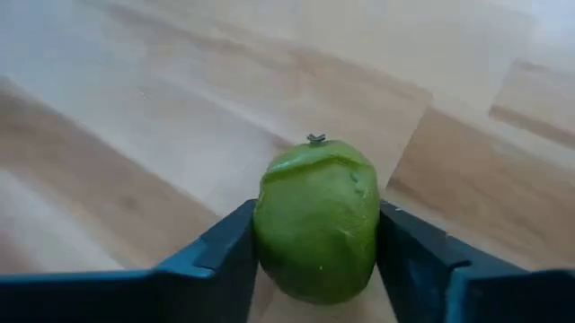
- What's the camera depth reading for the point at x=489, y=218, in inches? No need to be exact.
- 4 in
- whether the point at x=327, y=123 is farther from the viewer than the point at x=101, y=41
- no
- How far is the point at x=124, y=178 from me, looking through this camera, in inches? No need to be exact.
- 6 in
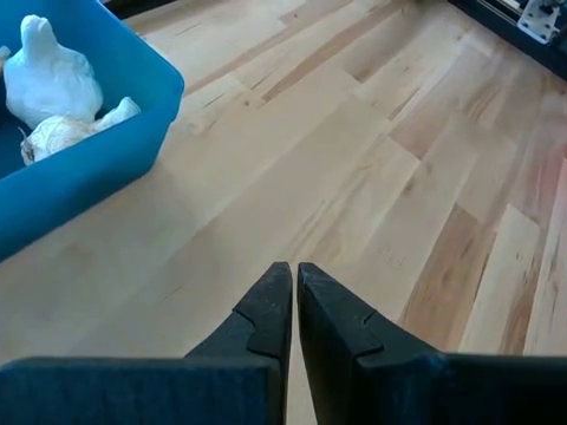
- What's the camera depth reading for the point at x=279, y=193, in inches? No need to be exact.
- 11 in
- whether the point at x=155, y=365 is farther from the viewer than the point at x=507, y=273
- no
- How far is the point at x=500, y=48 from me, looking through this camera, in inches? No need to be exact.
- 22 in
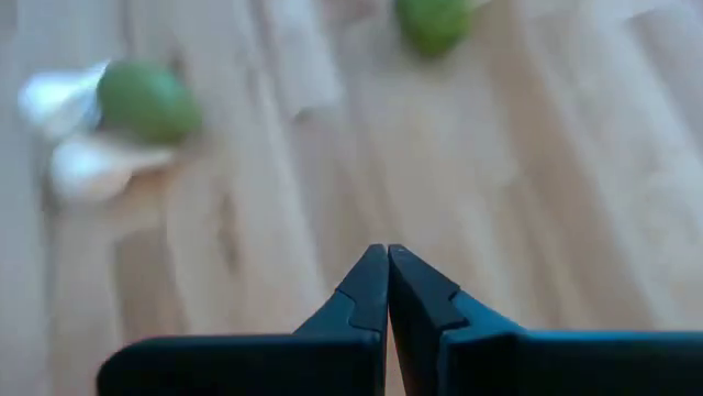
- What's the camera depth reading for the point at x=475, y=163, in inches? No need to be exact.
- 8 in
- whether the point at x=565, y=201 is farther from the viewer than the point at x=174, y=53
- no
- How far is the point at x=41, y=123 from me, looking through this camera, in inches? No need to be exact.
- 8 in
